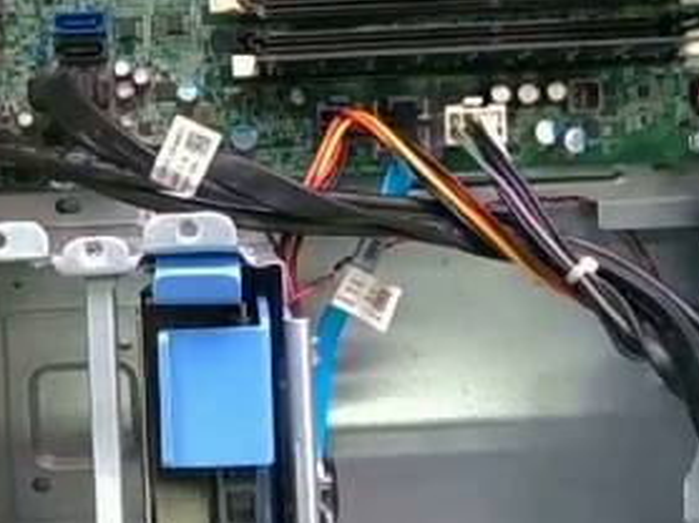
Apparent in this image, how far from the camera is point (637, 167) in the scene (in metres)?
0.350

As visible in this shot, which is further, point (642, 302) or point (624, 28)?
point (624, 28)

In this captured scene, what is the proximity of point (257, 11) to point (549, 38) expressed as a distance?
9.4cm

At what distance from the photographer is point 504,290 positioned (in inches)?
14.05

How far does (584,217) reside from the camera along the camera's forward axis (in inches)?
13.78

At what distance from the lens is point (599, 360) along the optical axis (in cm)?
36.2

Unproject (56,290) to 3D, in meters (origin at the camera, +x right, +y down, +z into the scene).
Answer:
(-0.101, 0.010, 0.334)

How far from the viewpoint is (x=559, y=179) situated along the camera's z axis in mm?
347

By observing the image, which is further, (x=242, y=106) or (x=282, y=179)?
(x=242, y=106)

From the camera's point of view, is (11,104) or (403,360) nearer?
(11,104)

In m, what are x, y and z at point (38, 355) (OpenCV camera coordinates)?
(-0.108, 0.033, 0.335)

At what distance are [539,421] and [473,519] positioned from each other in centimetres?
4.1

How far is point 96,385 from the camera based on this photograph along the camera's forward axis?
0.187m

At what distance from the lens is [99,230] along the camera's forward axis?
33.4cm

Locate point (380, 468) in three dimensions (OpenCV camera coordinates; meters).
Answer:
(0.010, 0.072, 0.354)

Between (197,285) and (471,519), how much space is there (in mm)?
206

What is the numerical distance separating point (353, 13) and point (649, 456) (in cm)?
18.5

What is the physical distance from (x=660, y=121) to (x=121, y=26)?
0.181m

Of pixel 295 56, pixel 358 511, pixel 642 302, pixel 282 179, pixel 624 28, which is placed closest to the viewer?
pixel 282 179

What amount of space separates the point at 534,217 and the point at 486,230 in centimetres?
1.4

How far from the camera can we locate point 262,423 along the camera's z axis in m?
0.189

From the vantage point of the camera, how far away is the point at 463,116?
313 millimetres

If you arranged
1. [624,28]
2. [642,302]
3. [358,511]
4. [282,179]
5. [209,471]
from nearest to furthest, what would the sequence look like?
[209,471] → [282,179] → [642,302] → [624,28] → [358,511]
